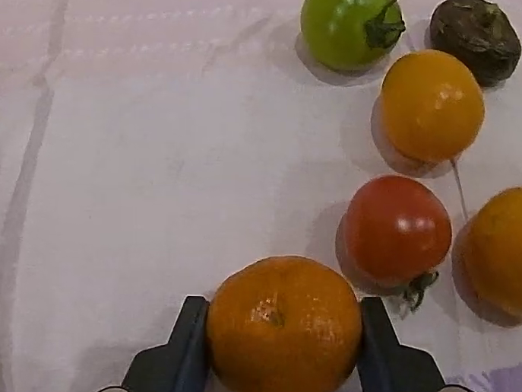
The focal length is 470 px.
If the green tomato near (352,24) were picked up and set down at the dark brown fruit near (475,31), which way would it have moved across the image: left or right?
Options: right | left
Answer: right
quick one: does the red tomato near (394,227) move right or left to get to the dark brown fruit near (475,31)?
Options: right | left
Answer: right
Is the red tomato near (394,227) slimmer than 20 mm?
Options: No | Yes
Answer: No
